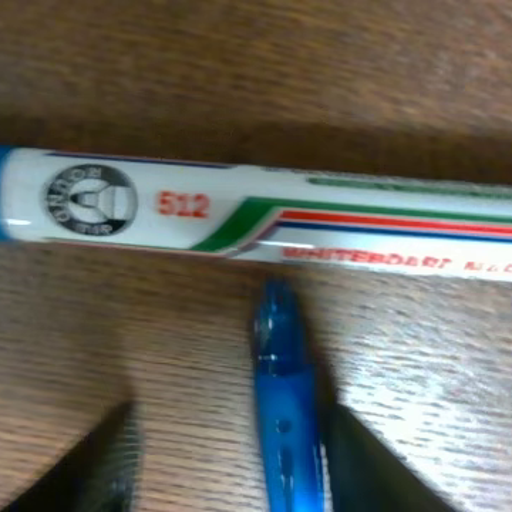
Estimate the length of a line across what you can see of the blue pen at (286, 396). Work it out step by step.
Real size ≈ 1.1 cm
Endpoints: (256, 399), (313, 394)
Apparent size = sqrt((313 - 256)^2 + (399 - 394)^2) = 57 px
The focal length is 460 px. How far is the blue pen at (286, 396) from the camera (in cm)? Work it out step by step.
Distance from the camera = focal length * real size / apparent size = 460 * 1.1 / 57 = 8.9 cm
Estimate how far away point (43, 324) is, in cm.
9.1
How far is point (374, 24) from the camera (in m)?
0.074
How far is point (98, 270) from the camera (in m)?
0.087
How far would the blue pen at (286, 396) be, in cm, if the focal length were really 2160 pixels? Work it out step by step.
Distance from the camera = focal length * real size / apparent size = 2160 * 1.1 / 57 = 41.7 cm
